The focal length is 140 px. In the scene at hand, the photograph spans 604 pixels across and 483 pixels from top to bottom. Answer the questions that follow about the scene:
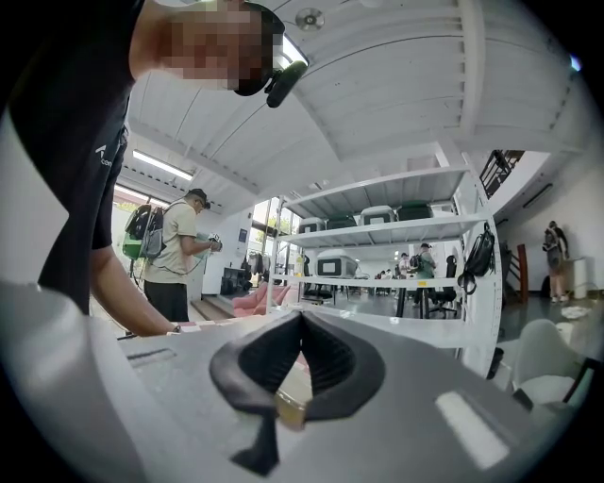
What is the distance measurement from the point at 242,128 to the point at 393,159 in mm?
2445

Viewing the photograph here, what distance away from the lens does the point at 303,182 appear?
9.256ft

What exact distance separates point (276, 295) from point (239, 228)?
3.55 meters

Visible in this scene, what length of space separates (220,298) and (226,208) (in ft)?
9.70

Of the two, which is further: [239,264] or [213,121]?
[239,264]

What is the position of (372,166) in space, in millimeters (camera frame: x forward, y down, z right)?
(2058, -1201, 1143)

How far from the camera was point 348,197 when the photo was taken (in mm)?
1541

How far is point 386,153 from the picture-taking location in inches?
71.13

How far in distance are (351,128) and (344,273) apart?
6.760ft

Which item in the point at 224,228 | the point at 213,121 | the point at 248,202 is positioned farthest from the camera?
the point at 224,228

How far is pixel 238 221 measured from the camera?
5.04 metres

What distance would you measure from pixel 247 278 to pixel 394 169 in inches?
216.55

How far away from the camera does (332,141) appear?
200.9 cm

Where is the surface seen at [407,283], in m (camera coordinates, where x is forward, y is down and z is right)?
(0.865, 0.316, 0.749)

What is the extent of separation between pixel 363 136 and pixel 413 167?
4.487 feet

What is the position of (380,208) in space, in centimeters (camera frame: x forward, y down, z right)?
(126.3, -29.6, 75.5)

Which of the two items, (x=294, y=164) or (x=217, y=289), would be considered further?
(x=217, y=289)

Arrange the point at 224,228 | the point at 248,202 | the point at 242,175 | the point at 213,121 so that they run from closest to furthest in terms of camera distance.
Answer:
the point at 213,121 < the point at 242,175 < the point at 248,202 < the point at 224,228

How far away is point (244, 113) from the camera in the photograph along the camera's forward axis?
1585 mm

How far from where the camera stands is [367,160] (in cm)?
197.3

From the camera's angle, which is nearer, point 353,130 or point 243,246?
point 353,130

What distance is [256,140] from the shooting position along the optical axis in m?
2.09

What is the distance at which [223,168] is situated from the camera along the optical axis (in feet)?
9.01
